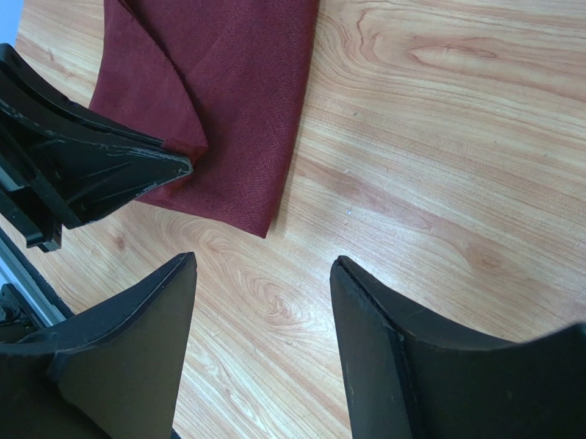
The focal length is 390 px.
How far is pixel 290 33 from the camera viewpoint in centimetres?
28.8

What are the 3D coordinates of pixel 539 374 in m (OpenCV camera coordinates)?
(0.025, 0.016, 0.042)

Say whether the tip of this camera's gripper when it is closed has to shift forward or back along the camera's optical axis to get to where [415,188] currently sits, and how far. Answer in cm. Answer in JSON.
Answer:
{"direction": "forward", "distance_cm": 9.4}

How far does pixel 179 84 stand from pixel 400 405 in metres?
0.335

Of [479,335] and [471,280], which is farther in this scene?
[471,280]

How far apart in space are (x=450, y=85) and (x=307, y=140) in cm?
9.6

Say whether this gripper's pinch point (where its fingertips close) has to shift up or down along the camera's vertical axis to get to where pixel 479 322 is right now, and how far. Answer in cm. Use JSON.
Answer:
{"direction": "down", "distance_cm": 4.0}

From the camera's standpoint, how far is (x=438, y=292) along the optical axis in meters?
0.237

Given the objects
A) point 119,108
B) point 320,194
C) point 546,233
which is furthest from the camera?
point 119,108

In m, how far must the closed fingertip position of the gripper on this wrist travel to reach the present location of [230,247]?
0.173

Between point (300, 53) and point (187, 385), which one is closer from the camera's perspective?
point (300, 53)

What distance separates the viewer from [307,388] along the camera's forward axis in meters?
0.281

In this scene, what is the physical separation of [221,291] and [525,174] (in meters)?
0.227

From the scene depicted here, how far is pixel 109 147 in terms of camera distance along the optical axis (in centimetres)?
22.0

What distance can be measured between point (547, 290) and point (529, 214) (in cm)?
3.9

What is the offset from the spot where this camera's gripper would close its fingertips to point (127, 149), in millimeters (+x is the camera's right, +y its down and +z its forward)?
(-87, -59, 78)

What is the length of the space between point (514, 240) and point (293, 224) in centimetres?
13.7

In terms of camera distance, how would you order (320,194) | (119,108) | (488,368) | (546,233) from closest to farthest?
(488,368) → (546,233) → (320,194) → (119,108)

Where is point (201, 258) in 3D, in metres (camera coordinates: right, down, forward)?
(-0.079, 0.033, 0.334)

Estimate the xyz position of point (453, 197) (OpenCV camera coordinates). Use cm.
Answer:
(9.1, -1.3, 23.3)

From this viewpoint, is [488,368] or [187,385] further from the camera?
[187,385]

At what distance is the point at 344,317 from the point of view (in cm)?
12.2

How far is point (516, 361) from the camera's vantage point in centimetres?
4.5

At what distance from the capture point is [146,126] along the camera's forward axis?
1.215ft

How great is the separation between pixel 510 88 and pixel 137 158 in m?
0.216

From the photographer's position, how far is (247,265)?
30.9cm

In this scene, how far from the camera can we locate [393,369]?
0.251 ft
